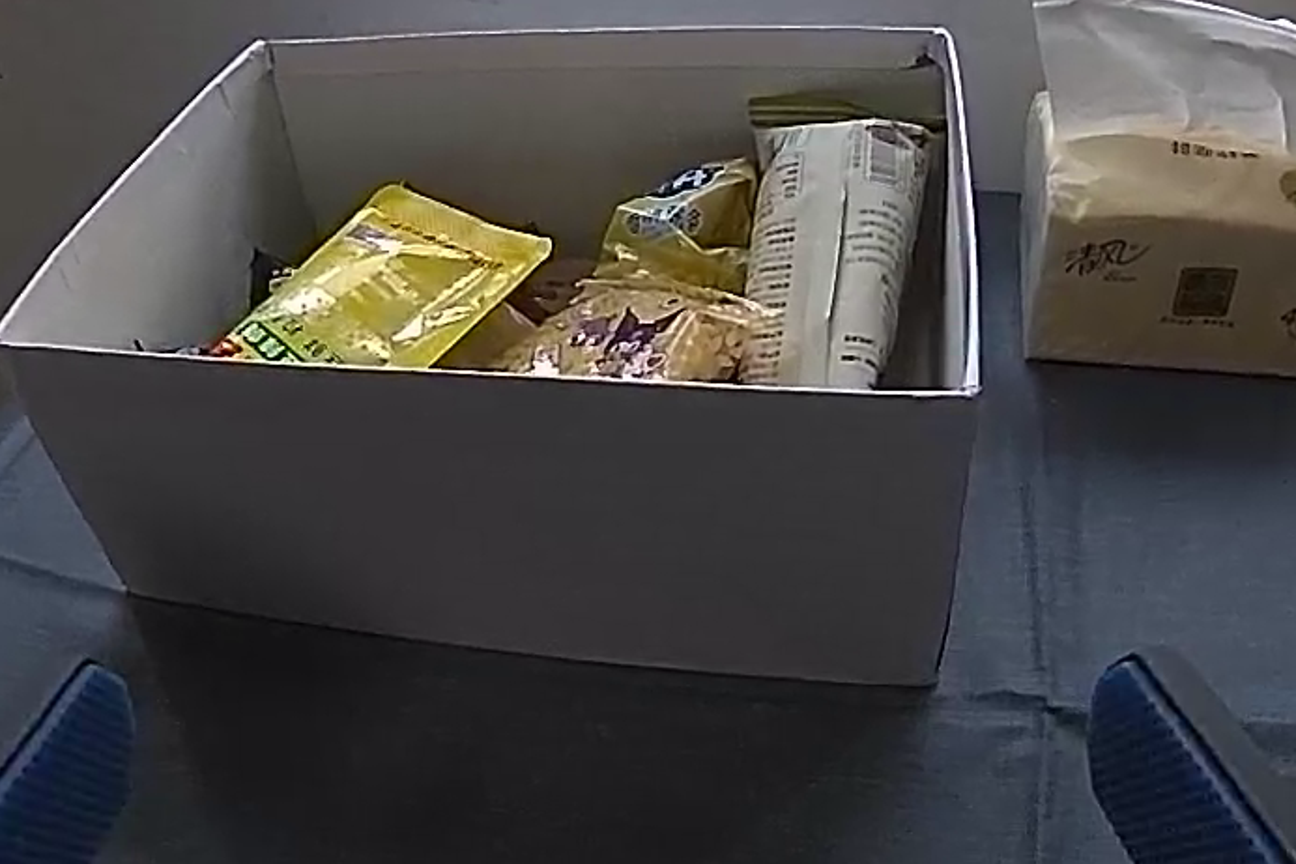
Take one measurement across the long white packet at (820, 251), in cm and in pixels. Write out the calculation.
Physical size ~ 5.4 cm
Edges: (750, 247), (910, 258)
Apparent size = sqrt((910 - 750)**2 + (258 - 247)**2) = 160 px
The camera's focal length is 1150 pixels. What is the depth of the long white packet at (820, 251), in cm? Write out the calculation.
Distance = focal length * physical size / apparent size = 1150 * 5.4 / 160 = 38.8 cm
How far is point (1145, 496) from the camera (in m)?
0.373
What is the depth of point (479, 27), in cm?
55.6
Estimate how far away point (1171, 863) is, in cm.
8.8
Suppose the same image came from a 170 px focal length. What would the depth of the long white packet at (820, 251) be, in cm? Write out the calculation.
Distance = focal length * physical size / apparent size = 170 * 5.4 / 160 = 5.7 cm
